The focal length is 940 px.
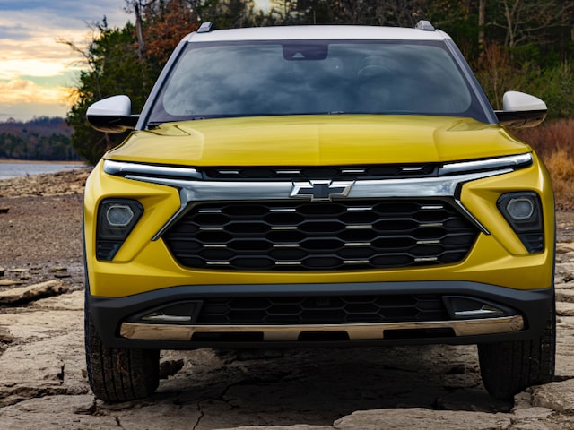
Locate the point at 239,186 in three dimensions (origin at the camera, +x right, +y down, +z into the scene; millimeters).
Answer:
(-182, -108, 3602)

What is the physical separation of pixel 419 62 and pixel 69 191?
2584cm

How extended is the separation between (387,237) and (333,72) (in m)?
1.75

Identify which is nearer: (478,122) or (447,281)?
(447,281)

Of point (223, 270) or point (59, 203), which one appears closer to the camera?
point (223, 270)

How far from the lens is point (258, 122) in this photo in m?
4.36

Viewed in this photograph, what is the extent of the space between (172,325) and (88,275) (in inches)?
17.8

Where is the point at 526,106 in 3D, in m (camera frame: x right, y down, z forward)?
(1.26, -0.57, 4.92)

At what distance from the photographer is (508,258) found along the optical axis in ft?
12.0

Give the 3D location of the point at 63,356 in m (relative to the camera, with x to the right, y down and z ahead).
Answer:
(-1.30, 0.82, 5.54)

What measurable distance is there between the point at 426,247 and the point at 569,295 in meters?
4.07

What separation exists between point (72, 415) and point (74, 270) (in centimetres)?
616

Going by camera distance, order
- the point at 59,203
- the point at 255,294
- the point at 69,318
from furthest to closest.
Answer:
the point at 59,203, the point at 69,318, the point at 255,294

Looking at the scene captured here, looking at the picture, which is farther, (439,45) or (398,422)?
(439,45)

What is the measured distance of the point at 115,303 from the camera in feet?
12.2

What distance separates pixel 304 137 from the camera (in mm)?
3881

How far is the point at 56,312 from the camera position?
723 centimetres

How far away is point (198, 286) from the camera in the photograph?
11.9ft

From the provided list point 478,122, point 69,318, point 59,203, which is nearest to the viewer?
point 478,122

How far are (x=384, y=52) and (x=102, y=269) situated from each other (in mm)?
2273

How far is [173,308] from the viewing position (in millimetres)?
3680

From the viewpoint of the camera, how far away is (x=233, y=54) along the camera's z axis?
5281 millimetres

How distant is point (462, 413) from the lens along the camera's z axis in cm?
384
